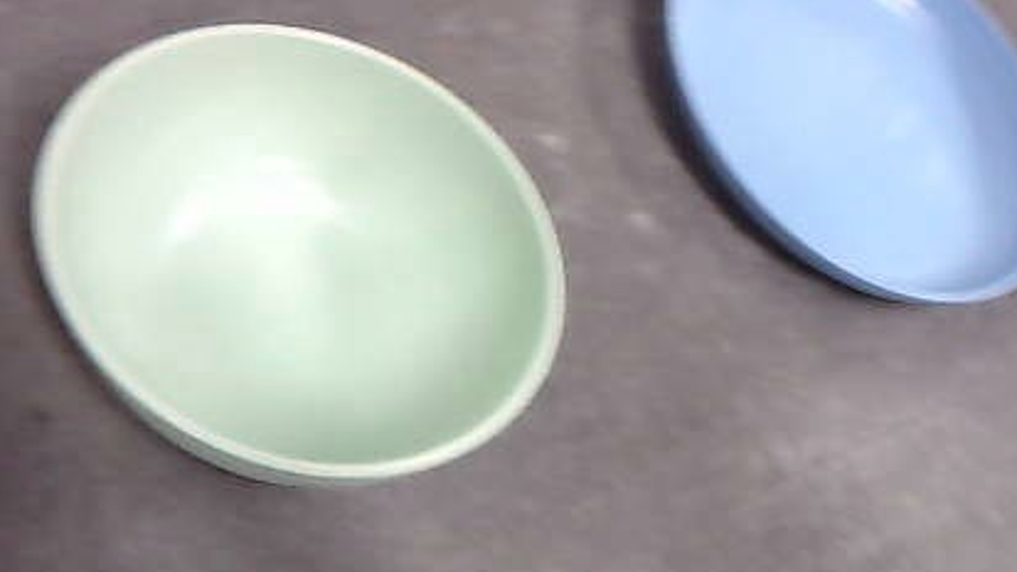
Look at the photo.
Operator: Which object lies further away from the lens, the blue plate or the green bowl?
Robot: That would be the blue plate.
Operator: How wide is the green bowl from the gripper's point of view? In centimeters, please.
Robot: Best guess: 13.9 centimetres.
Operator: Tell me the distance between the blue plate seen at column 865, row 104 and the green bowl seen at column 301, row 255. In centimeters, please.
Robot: 28.1 centimetres or so.
